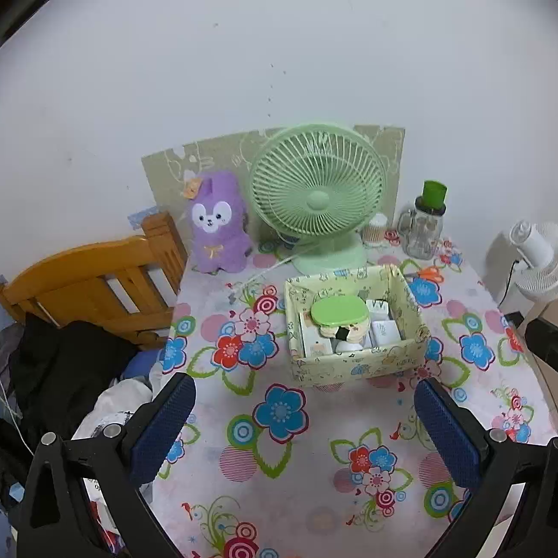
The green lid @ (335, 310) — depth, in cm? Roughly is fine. Depth: 42 cm.
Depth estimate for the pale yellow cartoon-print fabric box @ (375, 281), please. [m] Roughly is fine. Looks like 0.45 m.
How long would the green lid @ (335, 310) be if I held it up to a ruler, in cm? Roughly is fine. I make the green lid @ (335, 310) about 9 cm.
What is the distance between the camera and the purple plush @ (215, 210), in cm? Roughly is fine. It's about 50 cm away.
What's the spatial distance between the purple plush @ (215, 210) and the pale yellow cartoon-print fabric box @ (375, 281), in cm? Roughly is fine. Roughly 35 cm.
